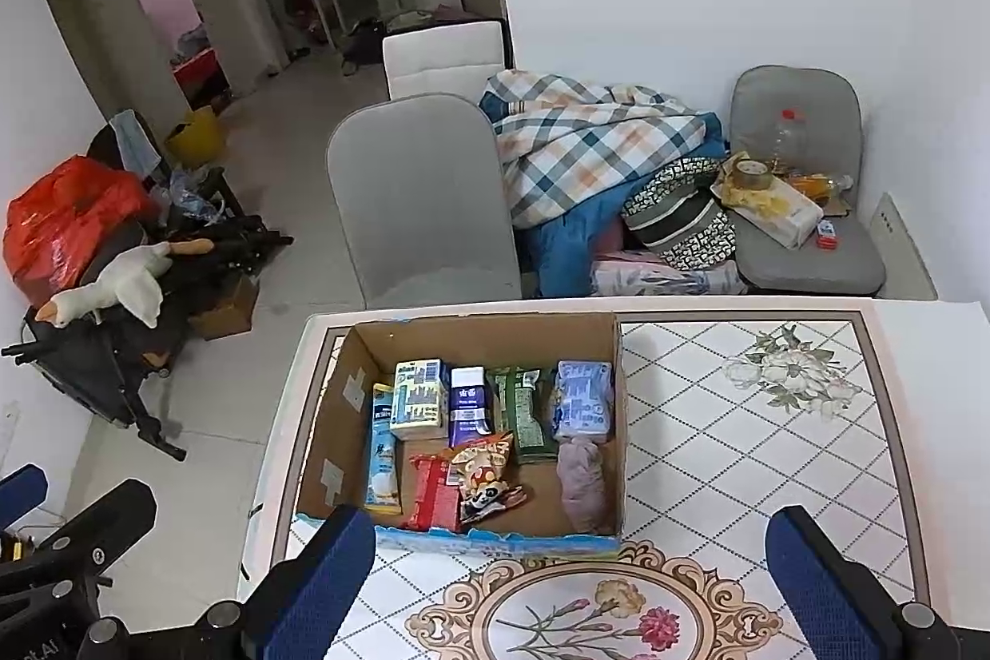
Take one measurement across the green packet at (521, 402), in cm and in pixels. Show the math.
Actual size ≈ 11.1 cm
Opposite edges: (519, 366), (525, 462)
Size in the image = √((525 - 519)² + (462 - 366)²) = 96 px
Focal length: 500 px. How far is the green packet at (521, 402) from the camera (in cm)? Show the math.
Depth = focal length × actual size / size in the image = 500 × 11.1 / 96 = 57.8 cm
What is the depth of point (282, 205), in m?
2.064
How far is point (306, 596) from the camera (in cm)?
7.5
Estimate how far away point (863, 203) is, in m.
1.130
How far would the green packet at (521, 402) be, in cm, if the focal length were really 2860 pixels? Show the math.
Depth = focal length × actual size / size in the image = 2860 × 11.1 / 96 = 330.7 cm
